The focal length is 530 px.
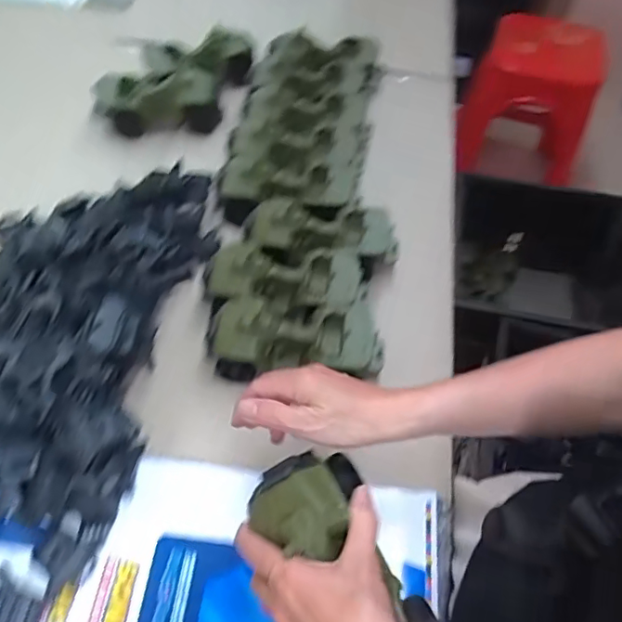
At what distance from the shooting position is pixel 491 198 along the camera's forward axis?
1.34m

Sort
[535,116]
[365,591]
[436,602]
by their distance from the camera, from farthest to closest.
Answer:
1. [535,116]
2. [436,602]
3. [365,591]

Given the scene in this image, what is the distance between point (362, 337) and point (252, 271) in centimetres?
14.4

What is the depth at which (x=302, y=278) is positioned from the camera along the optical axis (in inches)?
24.43

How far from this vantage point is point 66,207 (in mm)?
685

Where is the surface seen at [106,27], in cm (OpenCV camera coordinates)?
(-40.4, -56.0, 105.3)

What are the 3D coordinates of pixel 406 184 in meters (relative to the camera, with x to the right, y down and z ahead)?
(0.187, -0.249, 1.048)

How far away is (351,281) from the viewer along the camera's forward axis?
63.2 centimetres

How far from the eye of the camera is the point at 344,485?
15.21 inches

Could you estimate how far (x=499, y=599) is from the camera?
0.36 metres

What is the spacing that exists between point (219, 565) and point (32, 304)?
0.32 m

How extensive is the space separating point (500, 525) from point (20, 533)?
442mm

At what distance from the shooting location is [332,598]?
0.32m

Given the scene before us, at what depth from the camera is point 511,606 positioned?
0.35m

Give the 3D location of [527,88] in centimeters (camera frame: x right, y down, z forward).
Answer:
(58.8, -60.3, 144.7)

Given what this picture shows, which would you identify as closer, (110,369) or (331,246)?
(110,369)

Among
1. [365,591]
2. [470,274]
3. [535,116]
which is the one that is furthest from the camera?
[535,116]

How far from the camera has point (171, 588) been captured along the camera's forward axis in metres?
0.50

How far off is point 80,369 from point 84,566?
0.18 m

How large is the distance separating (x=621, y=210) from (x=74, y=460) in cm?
139.1

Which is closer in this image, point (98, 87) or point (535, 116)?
point (98, 87)

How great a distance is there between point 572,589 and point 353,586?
13.2 centimetres

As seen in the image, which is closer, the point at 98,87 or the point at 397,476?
the point at 397,476
